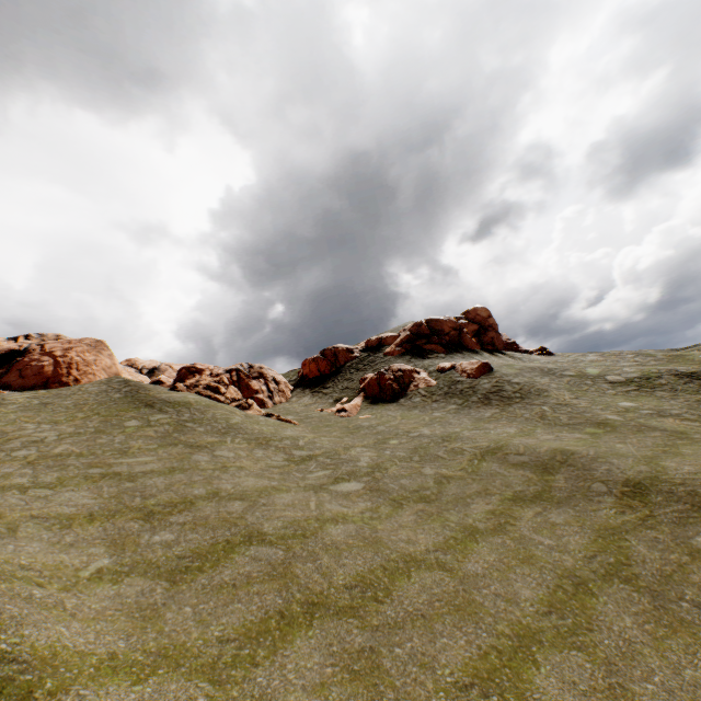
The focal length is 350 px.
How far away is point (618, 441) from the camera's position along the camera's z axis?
57.6 ft

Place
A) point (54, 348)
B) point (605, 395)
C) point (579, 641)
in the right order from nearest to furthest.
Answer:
point (579, 641)
point (605, 395)
point (54, 348)

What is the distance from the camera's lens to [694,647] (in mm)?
7070

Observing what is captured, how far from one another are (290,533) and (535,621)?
671cm

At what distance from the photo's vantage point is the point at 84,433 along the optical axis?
60.7 feet

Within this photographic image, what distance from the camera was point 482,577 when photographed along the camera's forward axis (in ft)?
30.4

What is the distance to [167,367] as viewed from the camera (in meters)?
68.5

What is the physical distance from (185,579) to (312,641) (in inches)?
143

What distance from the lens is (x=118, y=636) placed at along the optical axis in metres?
6.58

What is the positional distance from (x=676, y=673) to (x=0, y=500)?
57.9ft

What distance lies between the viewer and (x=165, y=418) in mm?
21469

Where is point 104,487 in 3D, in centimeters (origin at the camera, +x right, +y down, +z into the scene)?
(-901, 504, 1284)

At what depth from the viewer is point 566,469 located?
15.0m

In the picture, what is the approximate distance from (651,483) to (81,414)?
28843 millimetres

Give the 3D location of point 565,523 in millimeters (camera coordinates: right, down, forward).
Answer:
(7182, 5756, 11695)

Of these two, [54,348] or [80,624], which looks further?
[54,348]

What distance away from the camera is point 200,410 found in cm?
2386

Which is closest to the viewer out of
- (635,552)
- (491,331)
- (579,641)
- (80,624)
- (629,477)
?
(80,624)

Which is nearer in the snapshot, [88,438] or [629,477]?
[629,477]

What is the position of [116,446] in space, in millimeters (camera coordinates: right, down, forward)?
(-11384, 4666, 17062)

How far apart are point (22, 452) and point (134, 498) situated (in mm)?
7499

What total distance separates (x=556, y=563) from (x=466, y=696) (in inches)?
209

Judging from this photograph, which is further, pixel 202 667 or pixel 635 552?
pixel 635 552
